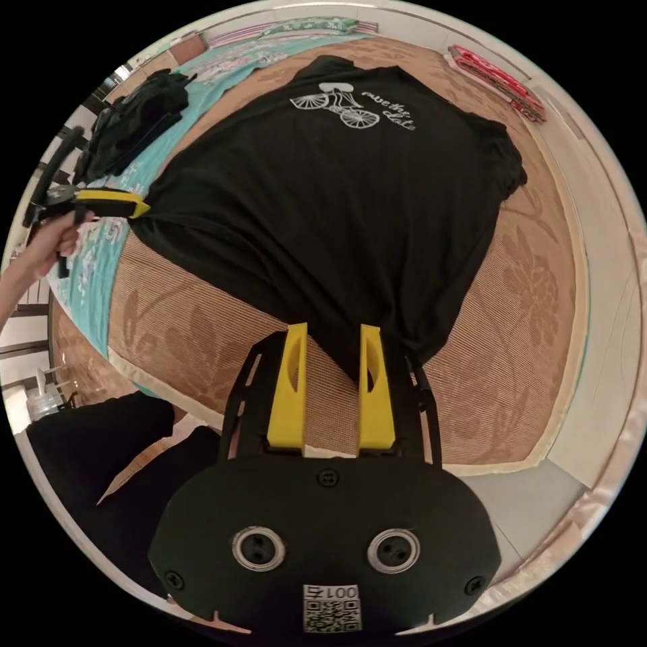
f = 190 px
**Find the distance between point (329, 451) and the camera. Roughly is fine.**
approximately 0.19 m

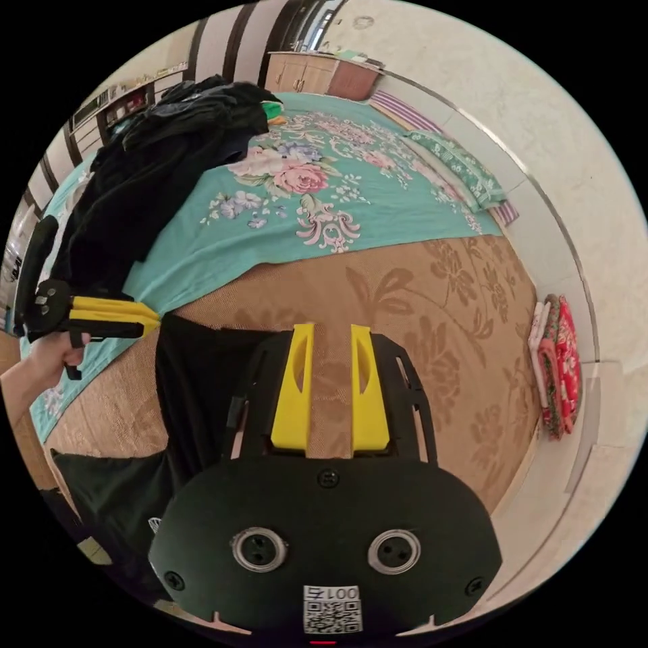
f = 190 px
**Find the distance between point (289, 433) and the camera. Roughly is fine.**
approximately 0.06 m

